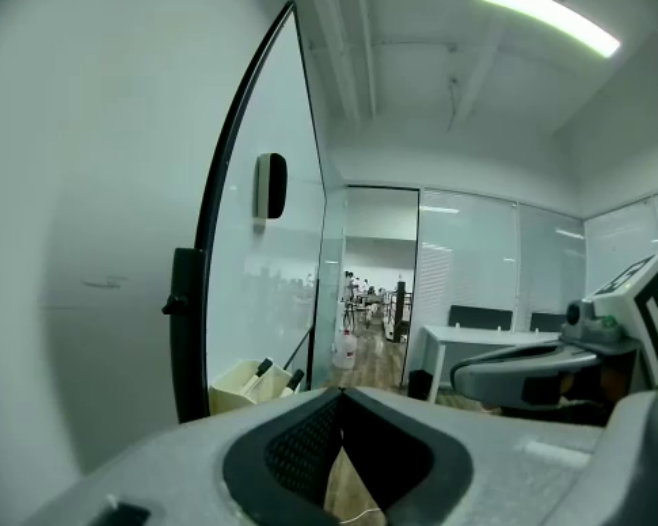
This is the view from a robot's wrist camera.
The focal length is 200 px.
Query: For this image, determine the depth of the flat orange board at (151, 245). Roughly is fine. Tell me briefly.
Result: I don't see a flat orange board.
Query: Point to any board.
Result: (261, 300)
